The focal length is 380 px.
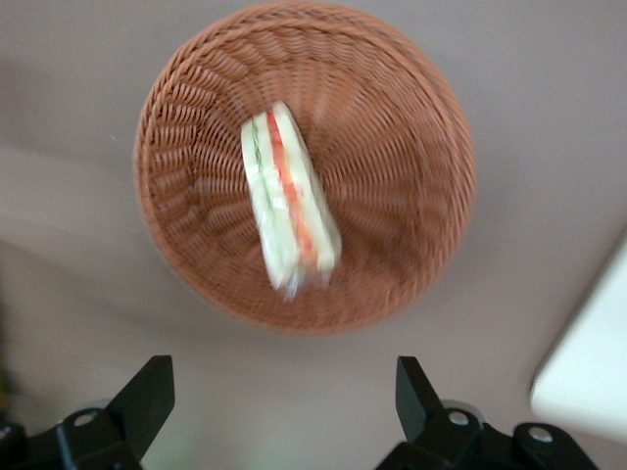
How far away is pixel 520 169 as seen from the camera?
0.361 metres

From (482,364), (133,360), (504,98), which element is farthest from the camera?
(133,360)

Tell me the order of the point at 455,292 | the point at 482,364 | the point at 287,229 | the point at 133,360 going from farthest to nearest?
the point at 133,360
the point at 482,364
the point at 455,292
the point at 287,229

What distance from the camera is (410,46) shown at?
277 mm

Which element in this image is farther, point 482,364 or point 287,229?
point 482,364

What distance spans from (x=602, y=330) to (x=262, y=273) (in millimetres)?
382

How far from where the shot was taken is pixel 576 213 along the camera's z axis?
374mm

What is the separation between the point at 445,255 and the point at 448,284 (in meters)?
0.084

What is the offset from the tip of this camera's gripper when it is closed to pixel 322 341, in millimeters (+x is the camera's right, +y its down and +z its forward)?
(20, 69, 292)

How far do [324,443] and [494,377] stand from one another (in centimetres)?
24.3

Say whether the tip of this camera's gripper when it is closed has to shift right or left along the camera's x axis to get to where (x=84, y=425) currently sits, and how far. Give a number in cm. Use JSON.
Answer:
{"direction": "left", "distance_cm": 5.0}

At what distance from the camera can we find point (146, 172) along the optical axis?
12.99 inches

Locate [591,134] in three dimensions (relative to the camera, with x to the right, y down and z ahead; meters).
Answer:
(0.251, -0.096, 0.344)

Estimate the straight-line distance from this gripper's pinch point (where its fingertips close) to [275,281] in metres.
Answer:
0.128

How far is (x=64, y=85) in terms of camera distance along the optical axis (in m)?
0.357

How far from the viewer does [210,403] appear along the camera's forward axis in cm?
50.8

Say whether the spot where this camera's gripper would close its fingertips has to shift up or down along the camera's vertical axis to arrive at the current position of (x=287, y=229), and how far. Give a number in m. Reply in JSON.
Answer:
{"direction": "up", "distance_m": 0.060}

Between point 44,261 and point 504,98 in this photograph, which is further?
point 44,261

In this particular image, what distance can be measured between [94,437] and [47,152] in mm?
386

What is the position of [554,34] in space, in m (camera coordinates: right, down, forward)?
(0.199, -0.172, 0.316)

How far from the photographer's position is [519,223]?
382mm

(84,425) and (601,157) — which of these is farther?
(601,157)

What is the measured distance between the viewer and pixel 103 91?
0.357 metres

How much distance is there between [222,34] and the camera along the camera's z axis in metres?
0.286

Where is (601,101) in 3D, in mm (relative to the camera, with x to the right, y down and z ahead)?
(251, -122, 333)

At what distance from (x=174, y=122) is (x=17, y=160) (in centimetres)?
19.4

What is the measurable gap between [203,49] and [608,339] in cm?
50.7
